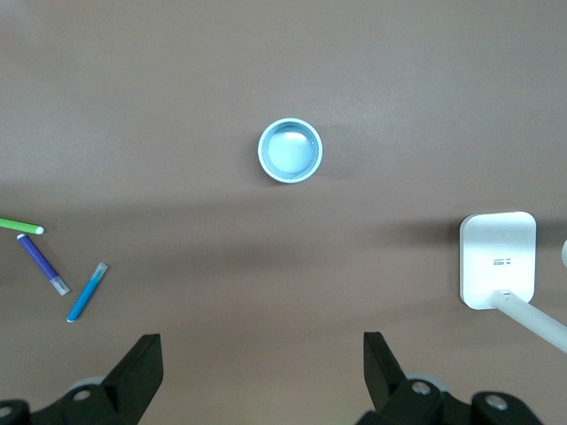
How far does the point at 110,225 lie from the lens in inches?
24.11

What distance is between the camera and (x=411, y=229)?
1.934ft

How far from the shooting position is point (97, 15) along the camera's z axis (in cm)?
55.1

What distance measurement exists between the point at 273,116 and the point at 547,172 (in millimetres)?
464

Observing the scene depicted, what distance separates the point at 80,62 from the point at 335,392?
743 millimetres

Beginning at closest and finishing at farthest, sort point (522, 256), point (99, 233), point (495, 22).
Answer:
point (495, 22) < point (522, 256) < point (99, 233)

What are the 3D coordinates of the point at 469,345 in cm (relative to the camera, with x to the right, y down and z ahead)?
(33.7, 24.1, 62.1)

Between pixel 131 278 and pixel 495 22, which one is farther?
pixel 131 278

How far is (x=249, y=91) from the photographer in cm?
56.2

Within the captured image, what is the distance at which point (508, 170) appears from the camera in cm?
56.5

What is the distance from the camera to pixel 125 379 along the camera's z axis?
115 millimetres

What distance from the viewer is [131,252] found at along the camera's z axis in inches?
24.38

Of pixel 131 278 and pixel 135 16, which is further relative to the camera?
pixel 131 278

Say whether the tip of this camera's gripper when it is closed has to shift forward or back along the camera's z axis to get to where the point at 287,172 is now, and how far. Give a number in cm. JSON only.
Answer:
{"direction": "forward", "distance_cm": 41.3}

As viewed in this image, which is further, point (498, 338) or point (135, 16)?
point (498, 338)

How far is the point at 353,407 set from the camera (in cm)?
65.5

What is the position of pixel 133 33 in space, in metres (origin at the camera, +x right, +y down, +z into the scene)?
(-0.248, -0.295, 0.554)

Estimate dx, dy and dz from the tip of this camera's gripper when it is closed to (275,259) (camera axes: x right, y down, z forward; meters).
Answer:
(-0.006, 0.022, 0.446)

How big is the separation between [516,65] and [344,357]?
57.1 cm

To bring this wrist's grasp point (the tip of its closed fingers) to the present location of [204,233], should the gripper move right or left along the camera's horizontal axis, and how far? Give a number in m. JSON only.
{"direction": "left", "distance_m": 0.133}

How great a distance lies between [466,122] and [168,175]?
0.505 m

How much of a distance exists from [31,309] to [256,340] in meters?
0.434

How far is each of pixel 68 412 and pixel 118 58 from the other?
1.971 feet

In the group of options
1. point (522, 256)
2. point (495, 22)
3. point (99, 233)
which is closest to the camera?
point (495, 22)

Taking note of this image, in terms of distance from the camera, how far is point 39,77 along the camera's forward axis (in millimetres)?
573

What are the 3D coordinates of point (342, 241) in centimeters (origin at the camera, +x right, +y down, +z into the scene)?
(9.9, 4.8, 59.8)

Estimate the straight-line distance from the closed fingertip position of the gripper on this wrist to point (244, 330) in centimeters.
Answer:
50.2
